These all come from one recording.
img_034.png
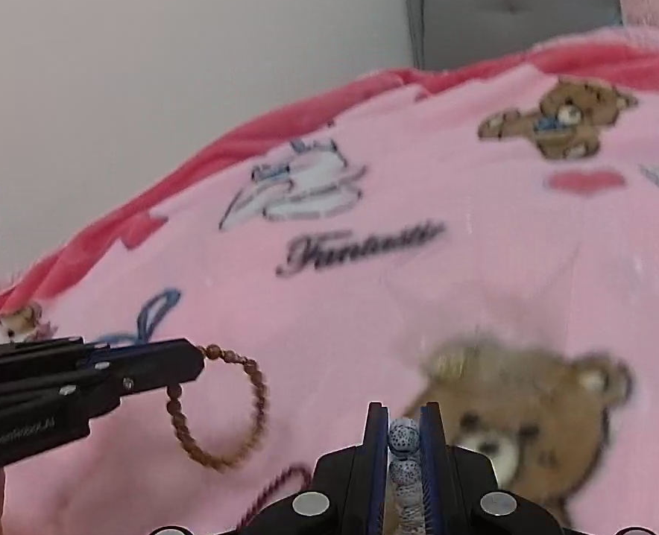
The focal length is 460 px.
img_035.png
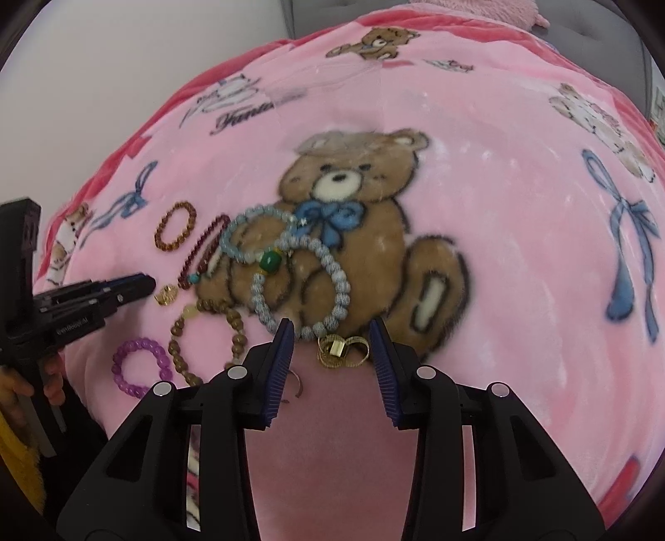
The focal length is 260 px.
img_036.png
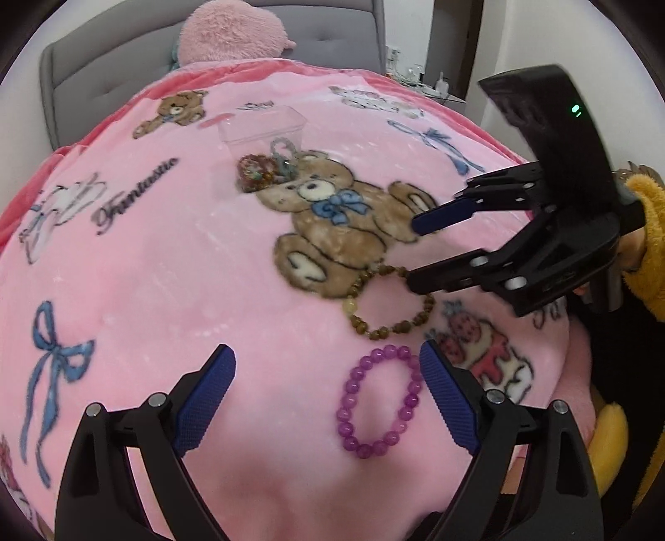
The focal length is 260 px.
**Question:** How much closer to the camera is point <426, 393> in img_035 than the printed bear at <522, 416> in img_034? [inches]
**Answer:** 6.5 inches

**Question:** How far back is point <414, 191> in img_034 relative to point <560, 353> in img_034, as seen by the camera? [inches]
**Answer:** 8.8 inches

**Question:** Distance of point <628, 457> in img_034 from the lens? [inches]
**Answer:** 7.1 inches

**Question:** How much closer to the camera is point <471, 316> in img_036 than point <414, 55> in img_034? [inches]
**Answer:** 39.7 inches

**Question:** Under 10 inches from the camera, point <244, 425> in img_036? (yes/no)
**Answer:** yes

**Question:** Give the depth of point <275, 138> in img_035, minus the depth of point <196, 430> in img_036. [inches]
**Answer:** 8.2 inches

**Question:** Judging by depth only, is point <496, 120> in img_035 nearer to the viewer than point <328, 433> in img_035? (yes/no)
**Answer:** no

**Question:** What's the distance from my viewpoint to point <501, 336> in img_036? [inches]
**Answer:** 6.9 inches

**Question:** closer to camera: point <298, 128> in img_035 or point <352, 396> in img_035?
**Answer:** point <352, 396> in img_035

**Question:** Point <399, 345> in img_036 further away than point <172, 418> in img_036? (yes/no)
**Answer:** yes

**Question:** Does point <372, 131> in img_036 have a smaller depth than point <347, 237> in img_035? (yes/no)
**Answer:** no

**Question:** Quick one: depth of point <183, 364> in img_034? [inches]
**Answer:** 8.1 inches

